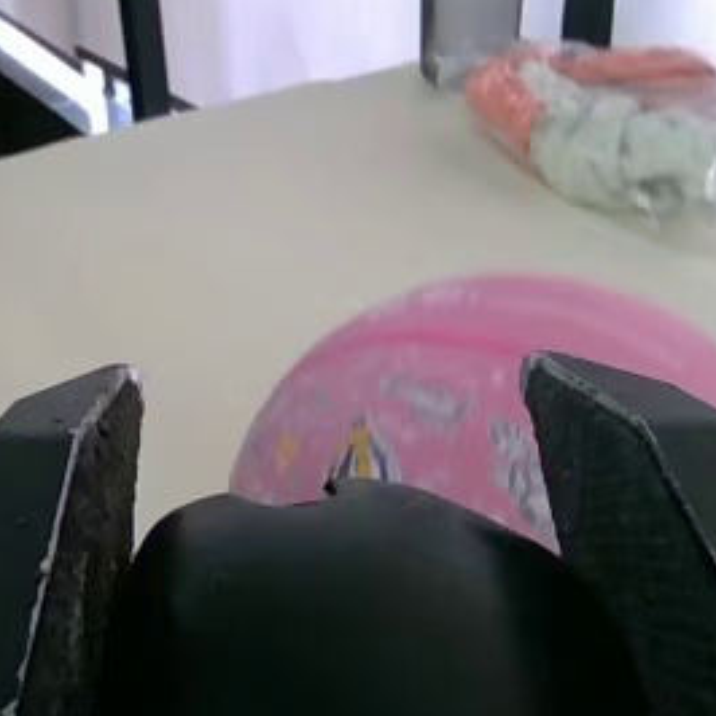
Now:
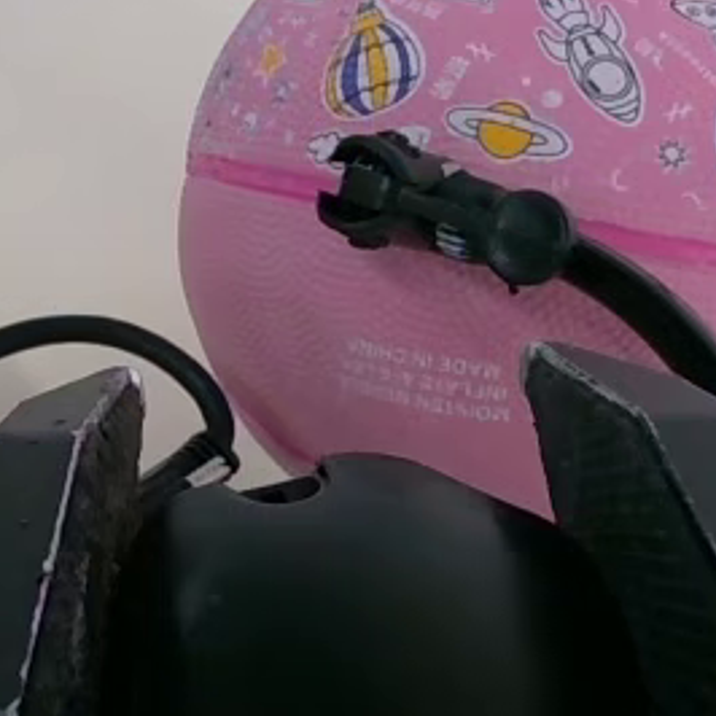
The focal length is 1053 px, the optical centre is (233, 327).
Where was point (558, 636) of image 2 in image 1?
on the gripper
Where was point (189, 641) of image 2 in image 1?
on the gripper
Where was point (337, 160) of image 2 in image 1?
hidden
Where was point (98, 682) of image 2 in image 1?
on the gripper
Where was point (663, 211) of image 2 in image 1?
hidden
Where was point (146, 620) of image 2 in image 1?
on the gripper
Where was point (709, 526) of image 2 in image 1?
on the gripper
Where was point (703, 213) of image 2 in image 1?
hidden
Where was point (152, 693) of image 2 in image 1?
on the gripper
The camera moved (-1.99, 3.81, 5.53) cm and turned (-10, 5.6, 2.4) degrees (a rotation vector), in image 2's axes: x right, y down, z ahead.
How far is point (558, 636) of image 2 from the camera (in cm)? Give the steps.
In image 1: it moves with the camera, so can't triangulate
Estimated depth: about 7.2 cm
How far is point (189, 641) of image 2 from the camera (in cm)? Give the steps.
In image 1: it moves with the camera, so can't triangulate
Estimated depth: about 7.1 cm
